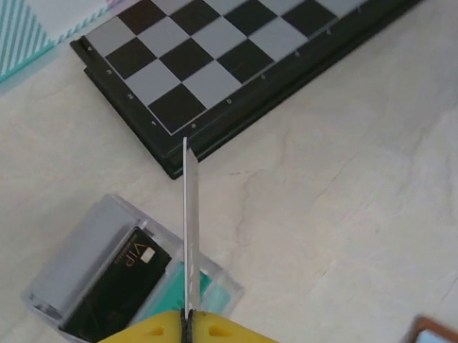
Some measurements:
Prompt: Longest side of the dark card — how long? Roughly is fine.
Response: I'd guess 0.08 meters.

Prompt: How far away from the viewer does the dark card sit? Roughly is fine.
Response: Somewhere near 0.26 meters.

Prompt: Find the distance between the chessboard and the camera. Roughly is fine.
Response: Somewhere near 0.35 meters.

